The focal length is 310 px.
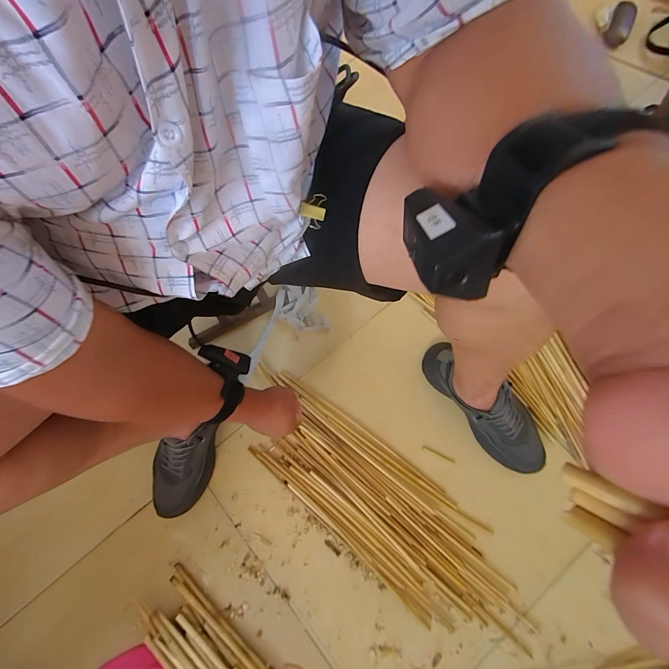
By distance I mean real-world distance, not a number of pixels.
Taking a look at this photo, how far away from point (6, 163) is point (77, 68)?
0.06 m

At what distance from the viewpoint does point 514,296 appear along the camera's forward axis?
10.01 inches

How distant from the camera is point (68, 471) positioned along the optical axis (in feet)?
1.19

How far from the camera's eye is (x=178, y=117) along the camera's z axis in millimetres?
171

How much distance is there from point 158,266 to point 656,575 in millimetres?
328

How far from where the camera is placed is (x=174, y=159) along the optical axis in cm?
18.4

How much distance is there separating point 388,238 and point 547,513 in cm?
64.1

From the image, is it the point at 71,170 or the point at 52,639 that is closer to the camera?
the point at 71,170

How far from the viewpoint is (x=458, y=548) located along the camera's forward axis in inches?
23.15

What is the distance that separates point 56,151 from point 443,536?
731mm

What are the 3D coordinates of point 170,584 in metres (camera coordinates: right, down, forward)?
(-0.304, 0.464, 0.579)

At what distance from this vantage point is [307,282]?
1.357 feet

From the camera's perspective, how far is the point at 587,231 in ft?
0.40

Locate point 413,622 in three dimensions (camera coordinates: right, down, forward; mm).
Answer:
(144, 523, 566)

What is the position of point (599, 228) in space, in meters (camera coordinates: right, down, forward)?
(0.101, -0.040, 0.119)

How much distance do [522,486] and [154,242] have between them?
0.72m

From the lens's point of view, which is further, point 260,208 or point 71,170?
point 260,208

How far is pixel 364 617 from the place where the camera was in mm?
572

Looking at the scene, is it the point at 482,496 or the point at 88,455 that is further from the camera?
the point at 482,496

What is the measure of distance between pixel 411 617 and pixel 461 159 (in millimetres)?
732

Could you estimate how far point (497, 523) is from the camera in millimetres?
601

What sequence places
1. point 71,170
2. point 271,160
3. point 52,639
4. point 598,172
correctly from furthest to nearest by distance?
point 52,639
point 271,160
point 71,170
point 598,172

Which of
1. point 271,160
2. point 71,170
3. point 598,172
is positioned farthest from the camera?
point 271,160
